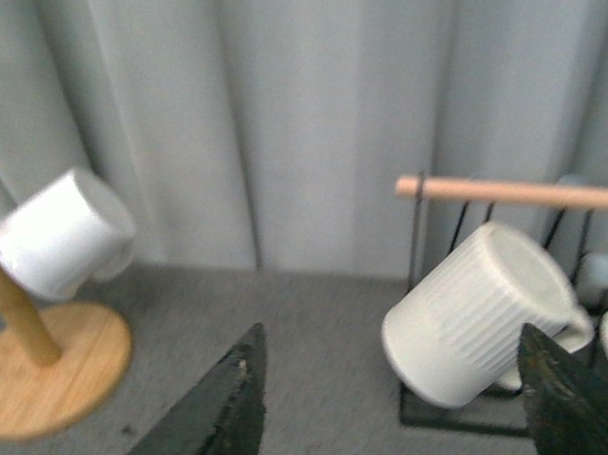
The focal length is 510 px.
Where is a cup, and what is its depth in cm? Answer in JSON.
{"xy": [71, 234], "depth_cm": 33.4}
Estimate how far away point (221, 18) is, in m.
0.38
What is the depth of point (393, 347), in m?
0.33
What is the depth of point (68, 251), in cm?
33.4
